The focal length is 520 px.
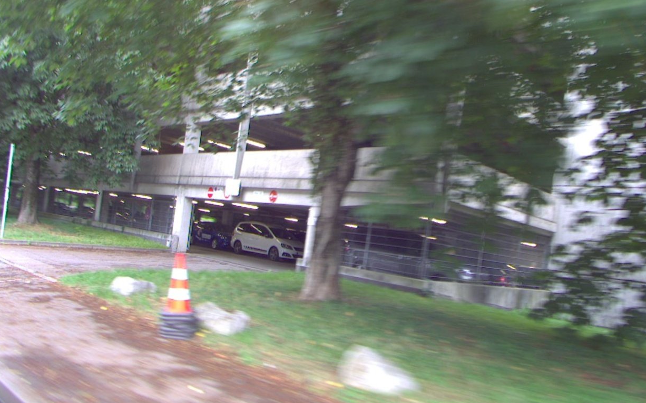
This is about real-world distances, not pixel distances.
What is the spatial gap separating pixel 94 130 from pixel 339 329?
1550 cm

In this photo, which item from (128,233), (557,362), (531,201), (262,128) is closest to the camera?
(531,201)

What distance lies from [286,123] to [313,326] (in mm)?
3705

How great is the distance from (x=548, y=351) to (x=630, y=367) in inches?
44.5

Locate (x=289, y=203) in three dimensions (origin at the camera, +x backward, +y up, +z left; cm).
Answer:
(-1641, -7, 105)

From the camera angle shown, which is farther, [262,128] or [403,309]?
[262,128]

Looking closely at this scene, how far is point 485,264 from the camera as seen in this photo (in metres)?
14.6

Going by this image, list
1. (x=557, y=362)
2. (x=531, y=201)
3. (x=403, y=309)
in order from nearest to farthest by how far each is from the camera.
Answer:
(x=531, y=201), (x=557, y=362), (x=403, y=309)

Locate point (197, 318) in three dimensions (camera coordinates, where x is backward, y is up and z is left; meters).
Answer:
(-7.13, -1.55, 1.73)

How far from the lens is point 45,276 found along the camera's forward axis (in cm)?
1085

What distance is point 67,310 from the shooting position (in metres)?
7.63

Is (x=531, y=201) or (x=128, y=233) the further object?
(x=128, y=233)

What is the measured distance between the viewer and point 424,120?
3.58 meters

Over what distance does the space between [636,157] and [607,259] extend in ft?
5.77

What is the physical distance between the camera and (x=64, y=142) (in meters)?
22.3

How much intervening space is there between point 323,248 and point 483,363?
3.58 metres

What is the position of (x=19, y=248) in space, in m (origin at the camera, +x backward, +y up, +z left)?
(-15.78, -1.38, 9.01)

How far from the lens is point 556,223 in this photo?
17494 millimetres

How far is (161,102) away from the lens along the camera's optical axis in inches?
452

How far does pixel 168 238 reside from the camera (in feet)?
68.9

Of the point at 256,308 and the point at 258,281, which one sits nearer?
the point at 256,308

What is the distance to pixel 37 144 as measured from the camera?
19.5 metres

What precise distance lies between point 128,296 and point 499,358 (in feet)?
19.8
